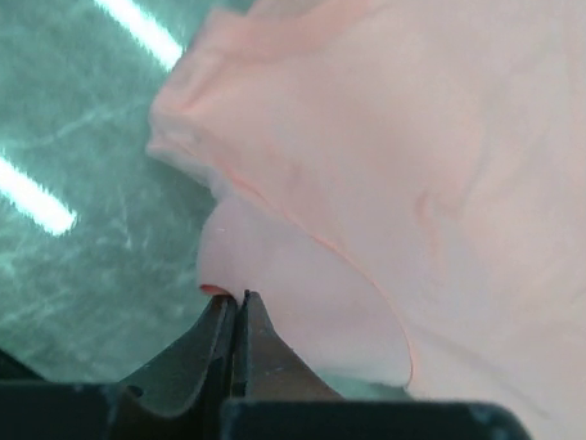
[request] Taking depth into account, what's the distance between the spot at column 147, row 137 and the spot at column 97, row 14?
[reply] 8.5 cm
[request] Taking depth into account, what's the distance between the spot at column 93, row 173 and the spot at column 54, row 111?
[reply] 4.7 cm
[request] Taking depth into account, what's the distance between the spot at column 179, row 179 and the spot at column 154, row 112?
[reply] 5.0 cm
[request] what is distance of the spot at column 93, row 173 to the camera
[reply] 34.5 cm
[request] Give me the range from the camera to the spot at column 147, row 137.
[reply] 35.2 cm
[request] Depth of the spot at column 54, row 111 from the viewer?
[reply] 33.1 cm
